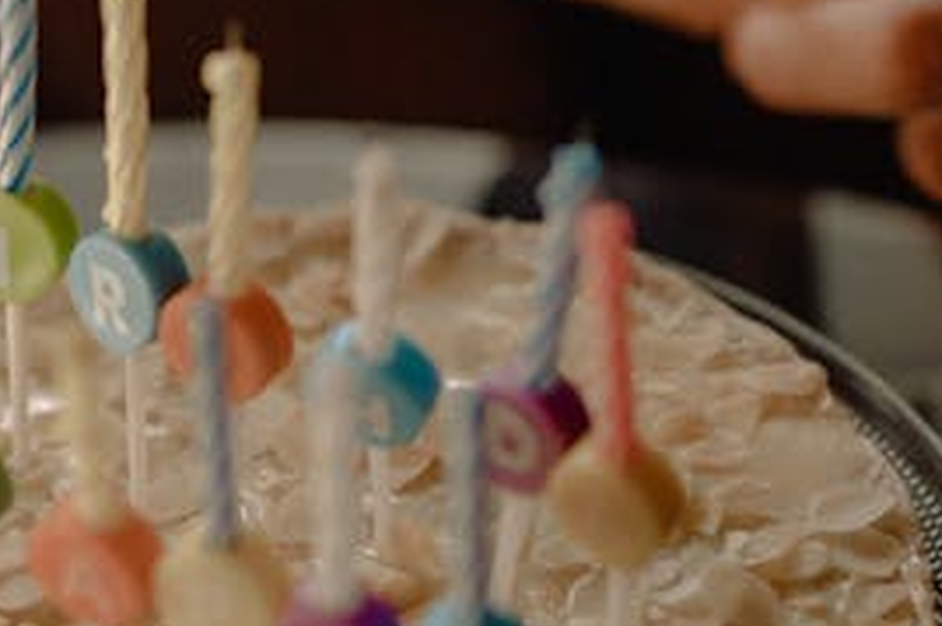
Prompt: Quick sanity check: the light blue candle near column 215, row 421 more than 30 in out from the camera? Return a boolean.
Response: False

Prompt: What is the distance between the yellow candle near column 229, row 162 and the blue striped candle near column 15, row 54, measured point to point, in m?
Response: 0.049 m

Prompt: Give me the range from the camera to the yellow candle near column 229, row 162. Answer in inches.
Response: 25.0 in

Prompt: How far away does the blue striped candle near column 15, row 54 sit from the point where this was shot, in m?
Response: 0.659 m

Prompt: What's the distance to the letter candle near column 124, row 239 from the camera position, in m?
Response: 0.687 m

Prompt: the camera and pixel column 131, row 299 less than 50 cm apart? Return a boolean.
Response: False

